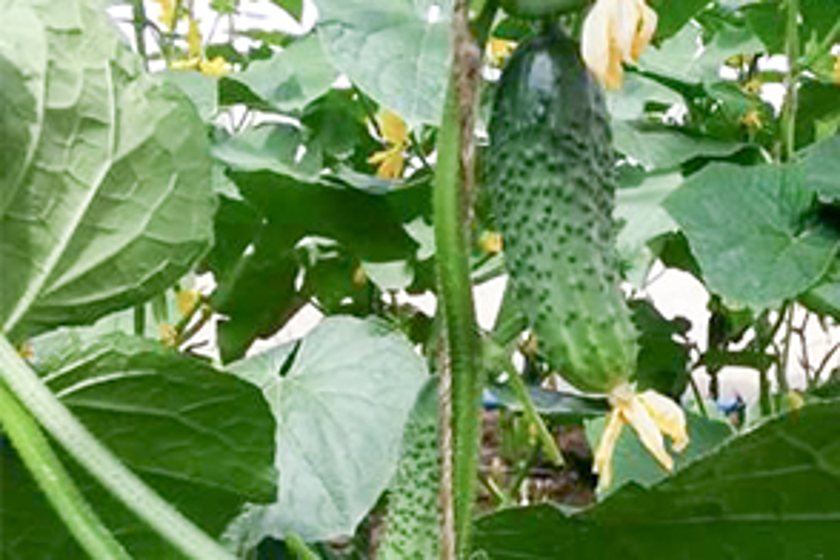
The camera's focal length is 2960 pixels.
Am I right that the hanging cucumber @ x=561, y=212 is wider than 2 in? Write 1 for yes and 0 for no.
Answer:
0
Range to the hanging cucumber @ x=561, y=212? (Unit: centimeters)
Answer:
It's about 82.3 cm away.
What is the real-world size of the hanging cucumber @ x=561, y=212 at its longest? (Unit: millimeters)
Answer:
About 99 mm, I think.
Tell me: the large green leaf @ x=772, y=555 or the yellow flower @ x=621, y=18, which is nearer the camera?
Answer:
Pretty sure it's the yellow flower.
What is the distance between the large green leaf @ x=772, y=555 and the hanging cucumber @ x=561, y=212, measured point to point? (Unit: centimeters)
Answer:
Somewhere around 16.9 cm.
